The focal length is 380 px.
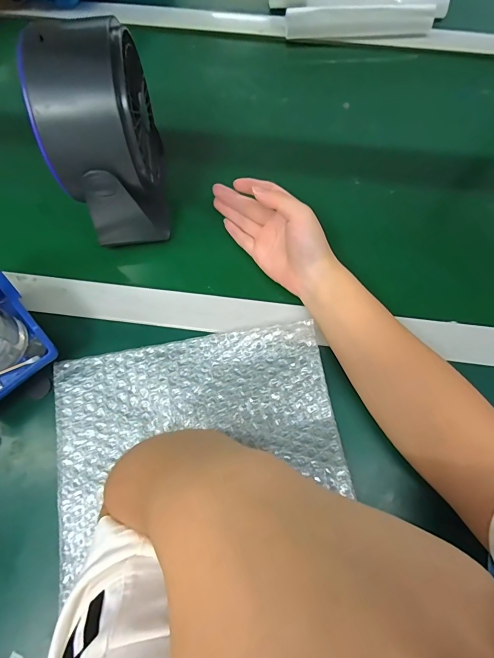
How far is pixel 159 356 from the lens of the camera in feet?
1.219

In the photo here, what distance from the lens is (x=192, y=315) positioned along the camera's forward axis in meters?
0.396

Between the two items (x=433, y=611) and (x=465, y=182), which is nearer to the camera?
(x=433, y=611)

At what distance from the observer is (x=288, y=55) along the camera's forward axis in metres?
0.529

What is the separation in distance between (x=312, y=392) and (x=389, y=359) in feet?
0.254

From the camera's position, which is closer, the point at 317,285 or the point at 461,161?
the point at 317,285

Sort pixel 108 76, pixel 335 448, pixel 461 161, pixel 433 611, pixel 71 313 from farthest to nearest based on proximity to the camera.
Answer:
pixel 461 161 > pixel 71 313 > pixel 335 448 > pixel 108 76 > pixel 433 611

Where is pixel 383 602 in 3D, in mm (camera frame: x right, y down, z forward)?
(27, 54, 75)

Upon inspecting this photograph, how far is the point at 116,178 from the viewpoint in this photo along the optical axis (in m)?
0.325

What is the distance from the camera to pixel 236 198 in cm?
39.4

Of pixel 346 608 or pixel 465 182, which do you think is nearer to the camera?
pixel 346 608

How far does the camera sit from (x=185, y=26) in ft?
1.805

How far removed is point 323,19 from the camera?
52.6cm

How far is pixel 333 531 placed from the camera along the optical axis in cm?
9.7

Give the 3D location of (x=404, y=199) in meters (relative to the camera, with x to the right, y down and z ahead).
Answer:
(0.183, -0.151, 0.446)

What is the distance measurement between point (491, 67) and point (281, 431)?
55.7 centimetres

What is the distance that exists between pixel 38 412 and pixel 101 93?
285mm

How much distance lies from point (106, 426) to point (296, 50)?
0.547 metres

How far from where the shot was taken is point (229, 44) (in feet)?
1.770

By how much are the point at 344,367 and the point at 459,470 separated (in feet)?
0.397

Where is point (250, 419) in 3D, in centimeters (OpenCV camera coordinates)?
(0.3, 8.4, 35.5)

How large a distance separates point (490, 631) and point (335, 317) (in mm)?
286

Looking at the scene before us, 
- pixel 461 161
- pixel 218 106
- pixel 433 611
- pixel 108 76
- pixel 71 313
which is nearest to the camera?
pixel 433 611
